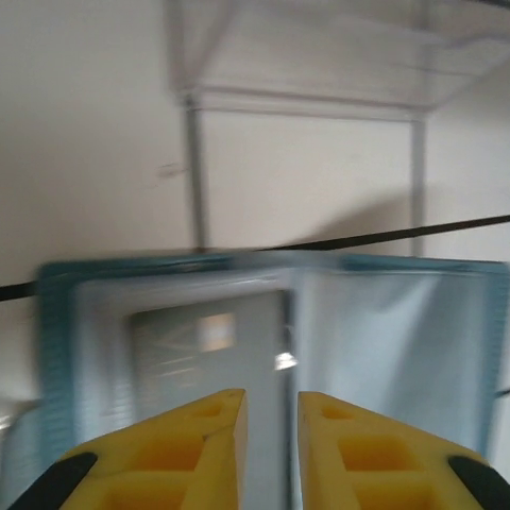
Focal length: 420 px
Operator: aligned with the greyish credit card at (207, 351) within 4 centimetres? True or false?
Robot: True
Operator: In gripper-forward terms, how far away is the greyish credit card at (207, 351) from the tips?
Robot: 4.1 centimetres
